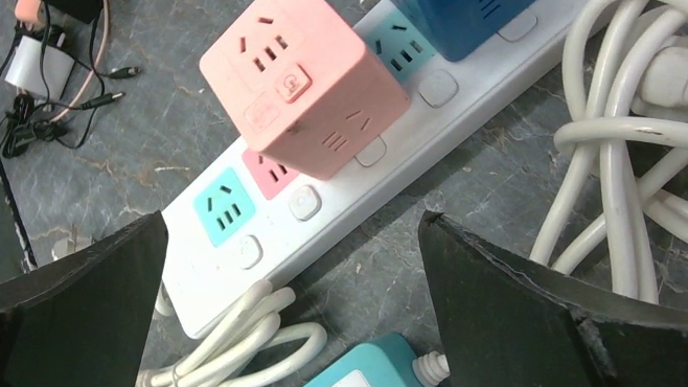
With zero at the image's left edge, would a horizontal ruler reading at the socket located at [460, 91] exceed one at the pink plug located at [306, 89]?
Answer: yes
Which side of the pink plug, left or right as the camera sees it, would you poke so that it slides farther from the socket?
Answer: right
